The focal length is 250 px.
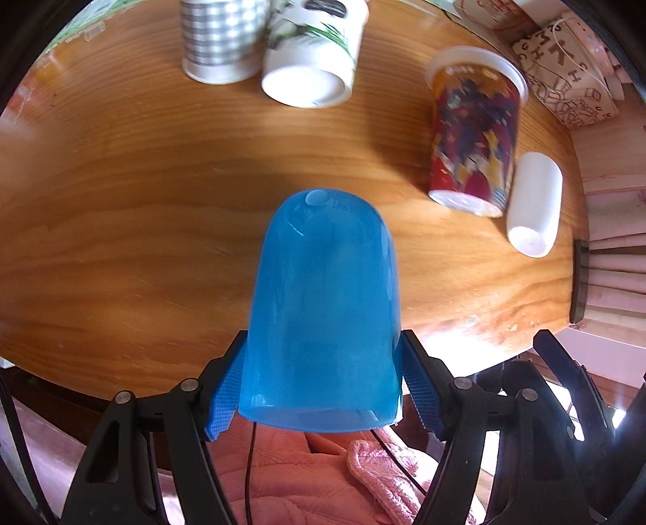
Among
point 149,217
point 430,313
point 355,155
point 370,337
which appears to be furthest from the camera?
point 430,313

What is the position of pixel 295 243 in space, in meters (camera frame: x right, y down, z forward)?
(-0.012, -0.011, 0.101)

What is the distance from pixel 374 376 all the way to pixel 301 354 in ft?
0.10

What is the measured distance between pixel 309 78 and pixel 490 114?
4.46 inches

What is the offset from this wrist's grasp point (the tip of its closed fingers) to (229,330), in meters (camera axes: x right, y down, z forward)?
(-0.059, 0.003, 0.012)

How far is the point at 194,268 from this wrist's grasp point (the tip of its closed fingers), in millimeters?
86

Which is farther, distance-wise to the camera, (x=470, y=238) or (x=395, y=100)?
(x=470, y=238)

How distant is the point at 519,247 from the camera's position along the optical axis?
0.19 m

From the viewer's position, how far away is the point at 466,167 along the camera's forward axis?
4.80 inches

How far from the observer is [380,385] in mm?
86

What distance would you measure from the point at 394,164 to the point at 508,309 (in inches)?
7.35

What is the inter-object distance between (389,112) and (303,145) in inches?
3.06

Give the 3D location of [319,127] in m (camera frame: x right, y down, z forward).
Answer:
(-0.003, -0.097, 0.148)

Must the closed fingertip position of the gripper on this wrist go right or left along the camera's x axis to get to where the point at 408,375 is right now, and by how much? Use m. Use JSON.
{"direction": "right", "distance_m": 0.038}

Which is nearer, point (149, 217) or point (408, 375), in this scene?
point (408, 375)

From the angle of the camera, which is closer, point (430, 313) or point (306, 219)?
point (306, 219)

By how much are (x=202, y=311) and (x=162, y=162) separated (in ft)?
0.33

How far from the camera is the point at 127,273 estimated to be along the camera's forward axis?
124 mm

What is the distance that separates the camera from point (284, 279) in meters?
0.10

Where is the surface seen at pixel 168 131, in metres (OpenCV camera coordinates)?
(-0.105, -0.094, 0.124)

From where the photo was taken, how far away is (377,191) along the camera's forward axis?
0.525 ft

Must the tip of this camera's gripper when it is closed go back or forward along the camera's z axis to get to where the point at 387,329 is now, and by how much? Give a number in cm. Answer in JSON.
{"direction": "back", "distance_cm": 3.4}

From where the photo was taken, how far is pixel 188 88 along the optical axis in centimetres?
12.3

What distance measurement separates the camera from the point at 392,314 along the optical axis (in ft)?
0.33

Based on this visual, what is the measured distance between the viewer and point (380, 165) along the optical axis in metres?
0.16

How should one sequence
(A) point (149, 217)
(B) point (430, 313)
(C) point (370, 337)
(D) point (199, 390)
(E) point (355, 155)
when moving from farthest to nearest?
(B) point (430, 313)
(E) point (355, 155)
(A) point (149, 217)
(C) point (370, 337)
(D) point (199, 390)

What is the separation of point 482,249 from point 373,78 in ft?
0.57
